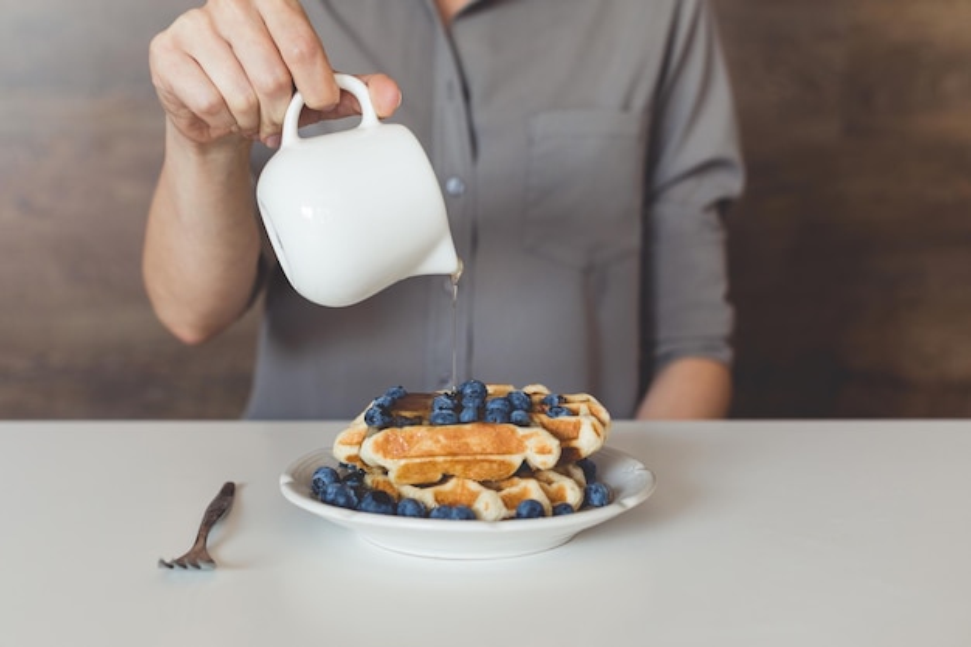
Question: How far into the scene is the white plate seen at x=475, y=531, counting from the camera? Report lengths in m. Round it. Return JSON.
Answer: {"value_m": 0.90}

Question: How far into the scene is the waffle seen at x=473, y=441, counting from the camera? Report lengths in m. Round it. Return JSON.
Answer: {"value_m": 0.95}

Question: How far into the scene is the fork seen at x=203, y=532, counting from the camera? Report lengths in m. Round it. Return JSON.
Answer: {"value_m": 0.96}

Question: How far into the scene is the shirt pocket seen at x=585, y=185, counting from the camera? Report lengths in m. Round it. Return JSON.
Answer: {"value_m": 1.59}

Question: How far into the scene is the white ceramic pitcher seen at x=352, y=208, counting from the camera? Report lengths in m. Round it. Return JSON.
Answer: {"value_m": 0.98}

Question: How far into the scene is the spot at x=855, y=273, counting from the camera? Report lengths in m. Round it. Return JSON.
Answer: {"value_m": 2.19}

